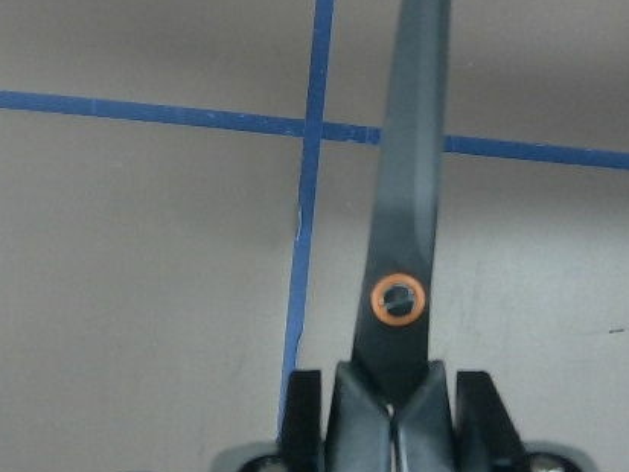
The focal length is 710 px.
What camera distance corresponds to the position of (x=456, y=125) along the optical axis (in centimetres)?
39.4

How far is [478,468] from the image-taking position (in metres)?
0.125

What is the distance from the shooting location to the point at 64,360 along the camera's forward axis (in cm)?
42.4

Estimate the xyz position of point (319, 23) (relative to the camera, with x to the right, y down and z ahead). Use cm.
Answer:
(0.2, -11.5, 38.2)

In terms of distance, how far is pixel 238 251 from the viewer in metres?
0.410

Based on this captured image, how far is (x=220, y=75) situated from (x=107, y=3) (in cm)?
7.0

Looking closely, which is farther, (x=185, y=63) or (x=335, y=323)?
(x=335, y=323)

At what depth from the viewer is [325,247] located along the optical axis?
1.343ft

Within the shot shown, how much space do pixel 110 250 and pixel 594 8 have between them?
0.989 ft

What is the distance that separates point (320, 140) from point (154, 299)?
0.132 metres

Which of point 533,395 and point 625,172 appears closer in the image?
point 625,172

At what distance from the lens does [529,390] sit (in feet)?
1.409

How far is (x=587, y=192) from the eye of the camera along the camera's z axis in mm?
403

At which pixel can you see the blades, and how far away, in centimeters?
(405, 212), 14.6 centimeters

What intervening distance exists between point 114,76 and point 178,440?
0.216 m

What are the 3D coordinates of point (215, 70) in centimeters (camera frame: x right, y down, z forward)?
(-5.4, -9.0, 38.7)

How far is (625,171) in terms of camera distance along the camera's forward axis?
0.400 meters
